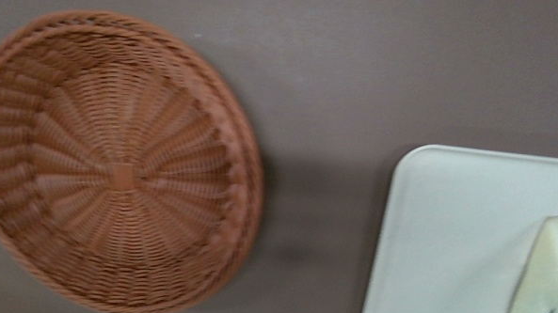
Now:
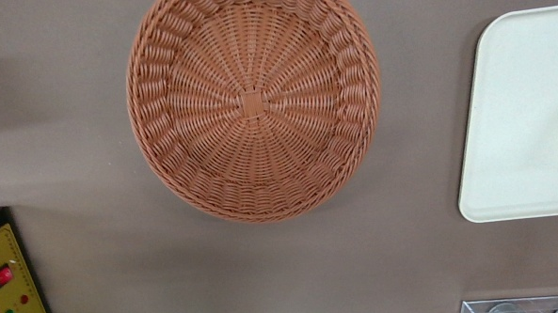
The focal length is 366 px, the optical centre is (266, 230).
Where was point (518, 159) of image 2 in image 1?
[432, 305]
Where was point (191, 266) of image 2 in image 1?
out of view
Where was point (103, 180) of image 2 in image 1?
out of view
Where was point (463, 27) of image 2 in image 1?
[381, 147]
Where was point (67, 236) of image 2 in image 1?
out of view
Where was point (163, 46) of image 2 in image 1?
[20, 91]
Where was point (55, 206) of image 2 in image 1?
out of view
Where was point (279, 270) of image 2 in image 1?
out of view
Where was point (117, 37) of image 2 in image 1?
out of view
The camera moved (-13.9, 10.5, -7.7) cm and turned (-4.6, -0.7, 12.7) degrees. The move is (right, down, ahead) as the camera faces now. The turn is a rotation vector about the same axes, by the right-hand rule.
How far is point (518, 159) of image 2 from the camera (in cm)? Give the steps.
Match in image 1: (432, 305)
Lens distortion: small
With the camera's turn undone = (432, 305) rotated by (4.6, 0.7, -12.7) degrees = (445, 237)
Shift in y = 237 − 159 = 78 px
Pixels from centre = 237 − 230 = 7 px
Depth = (focal length × move down − pixels from centre × move ahead) ÷ shift = (366 × 10.5 − 7 × (-7.7)) ÷ 78 = (3843 − (-53.9)) ÷ 78 = 3896.9 ÷ 78 = 50.0 cm
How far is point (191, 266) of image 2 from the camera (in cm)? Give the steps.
Match in image 1: out of view, so can't triangulate
Depth by eye ≈ 58.1 cm
